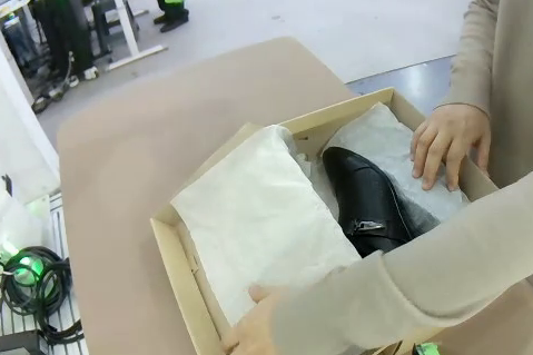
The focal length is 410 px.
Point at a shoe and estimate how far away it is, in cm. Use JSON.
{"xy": [372, 219], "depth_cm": 44.2}
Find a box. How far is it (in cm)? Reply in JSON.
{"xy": [204, 319], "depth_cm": 48.0}
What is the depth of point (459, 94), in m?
0.48
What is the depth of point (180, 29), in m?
2.67
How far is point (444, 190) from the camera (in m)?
0.46
